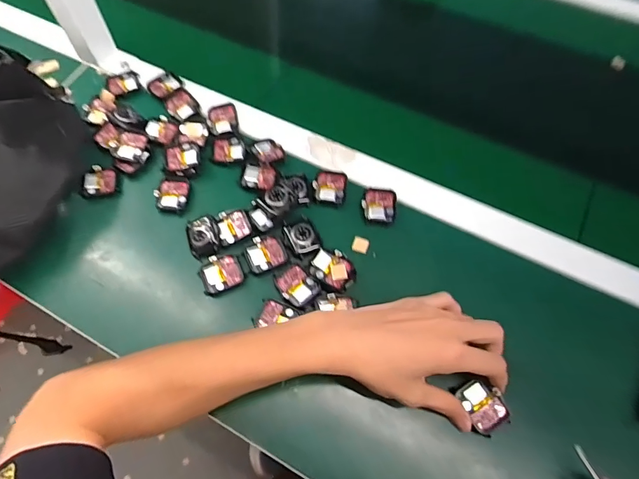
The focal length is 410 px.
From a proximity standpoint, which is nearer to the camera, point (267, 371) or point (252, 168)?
point (267, 371)

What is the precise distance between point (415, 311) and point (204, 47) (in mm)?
471

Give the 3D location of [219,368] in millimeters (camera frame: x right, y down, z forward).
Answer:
(-88, 112, 349)

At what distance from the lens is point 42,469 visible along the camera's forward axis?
278 millimetres

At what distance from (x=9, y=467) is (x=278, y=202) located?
12.72 inches

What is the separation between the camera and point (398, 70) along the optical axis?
3.465ft

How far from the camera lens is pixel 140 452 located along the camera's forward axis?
983 millimetres

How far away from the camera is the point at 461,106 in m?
0.951

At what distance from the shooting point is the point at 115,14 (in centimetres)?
55.3

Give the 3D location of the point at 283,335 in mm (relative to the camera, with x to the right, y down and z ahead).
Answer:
(-32, 83, 357)

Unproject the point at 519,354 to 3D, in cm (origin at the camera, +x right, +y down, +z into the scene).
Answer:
(23.1, 13.4, 50.5)

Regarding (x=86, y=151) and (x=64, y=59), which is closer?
(x=86, y=151)

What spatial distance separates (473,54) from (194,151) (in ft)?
2.089

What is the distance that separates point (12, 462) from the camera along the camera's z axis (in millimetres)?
276

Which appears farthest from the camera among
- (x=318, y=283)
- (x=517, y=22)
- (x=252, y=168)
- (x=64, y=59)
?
(x=517, y=22)

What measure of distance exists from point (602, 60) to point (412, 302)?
0.486 meters

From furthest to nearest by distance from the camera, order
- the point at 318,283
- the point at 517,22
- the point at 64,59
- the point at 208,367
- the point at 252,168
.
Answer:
the point at 517,22 > the point at 64,59 > the point at 252,168 > the point at 318,283 > the point at 208,367

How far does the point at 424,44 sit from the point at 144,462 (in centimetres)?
119.4

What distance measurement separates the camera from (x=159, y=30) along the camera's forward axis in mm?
570

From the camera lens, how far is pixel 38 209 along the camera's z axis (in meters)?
0.406

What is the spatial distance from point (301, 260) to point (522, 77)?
1.861ft

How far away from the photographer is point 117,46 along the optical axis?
56.3 cm

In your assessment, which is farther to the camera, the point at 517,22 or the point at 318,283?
the point at 517,22
